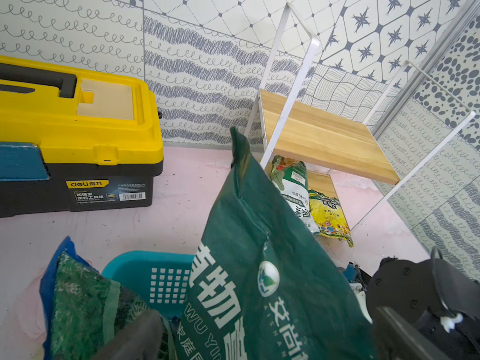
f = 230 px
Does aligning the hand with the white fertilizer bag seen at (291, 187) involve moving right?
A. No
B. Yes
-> B. Yes
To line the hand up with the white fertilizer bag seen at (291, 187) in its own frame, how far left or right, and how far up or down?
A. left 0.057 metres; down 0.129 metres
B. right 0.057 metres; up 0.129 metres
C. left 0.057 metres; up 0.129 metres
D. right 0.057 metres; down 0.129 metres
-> D. right 0.057 metres; down 0.129 metres
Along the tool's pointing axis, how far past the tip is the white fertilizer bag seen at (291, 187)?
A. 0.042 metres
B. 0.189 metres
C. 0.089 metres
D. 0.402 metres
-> D. 0.402 metres
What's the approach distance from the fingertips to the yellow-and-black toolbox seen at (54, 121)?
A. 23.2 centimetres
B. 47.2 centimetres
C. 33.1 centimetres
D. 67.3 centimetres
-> A. 23.2 centimetres
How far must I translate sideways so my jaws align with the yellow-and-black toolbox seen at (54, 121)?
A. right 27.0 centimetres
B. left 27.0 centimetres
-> B. left 27.0 centimetres
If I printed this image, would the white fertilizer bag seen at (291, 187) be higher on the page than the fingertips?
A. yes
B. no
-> A. yes
